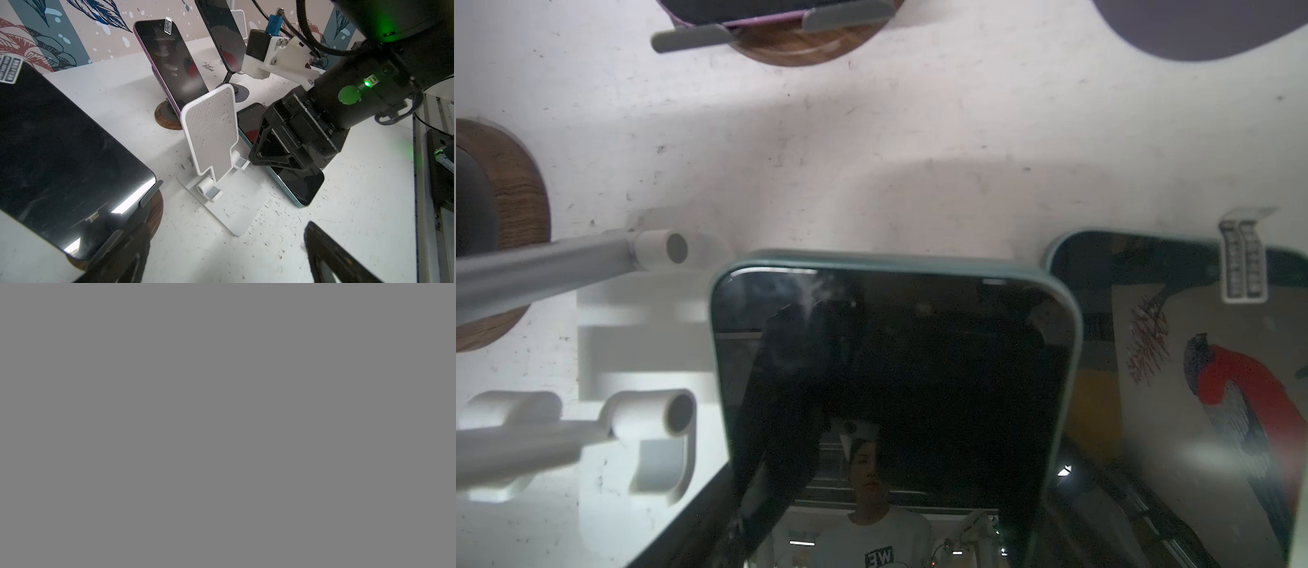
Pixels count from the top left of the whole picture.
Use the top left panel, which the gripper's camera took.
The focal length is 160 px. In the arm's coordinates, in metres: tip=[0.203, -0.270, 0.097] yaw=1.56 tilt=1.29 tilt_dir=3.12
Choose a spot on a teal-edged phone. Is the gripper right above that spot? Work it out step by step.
Teal-edged phone: pixel (299, 181)
Spot straight below the gripper: (218, 266)
Gap right in the image ≈ 0.104 m
Gap up in the image ≈ 0.082 m
Image right, in the arm's axes = (cos(yaw), sin(yaw)) = (cos(1.56), sin(1.56)) = (0.011, 1.000)
Image up, in the arm's axes = (-sin(yaw), cos(yaw)) = (-1.000, 0.011)
Move = gap right × image right + gap up × image up = 0.104 × (0.011, 1.000) + 0.082 × (-1.000, 0.011) = (-0.081, 0.105) m
New position = tip + move = (0.203, -0.270) + (-0.081, 0.105) = (0.122, -0.165) m
Distance to move = √((-0.081)² + 0.105²) = 0.133 m
Lined up (within 0.02 m)? 0.133 ≥ 0.02, so no
